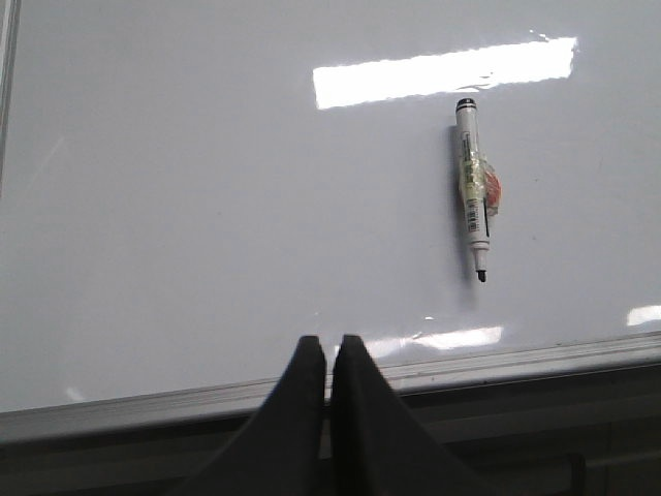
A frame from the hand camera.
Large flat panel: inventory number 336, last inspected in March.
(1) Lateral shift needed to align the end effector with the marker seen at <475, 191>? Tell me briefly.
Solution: Approximately 10.4 cm to the right.
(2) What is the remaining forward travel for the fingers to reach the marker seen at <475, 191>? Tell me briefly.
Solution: 24.0 cm in the pointing direction.
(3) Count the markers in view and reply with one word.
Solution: One
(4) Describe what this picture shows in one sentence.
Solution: A marker with a black tip, with something reddish beside it, is on a glossy white panel with a metallic edge, and dark gripper fingers reach in from the bottom.
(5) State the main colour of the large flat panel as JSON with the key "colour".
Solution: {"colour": "white"}
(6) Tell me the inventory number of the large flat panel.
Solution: The panel's inventory number is 336.
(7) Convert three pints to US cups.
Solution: Three US pints are six US cups.
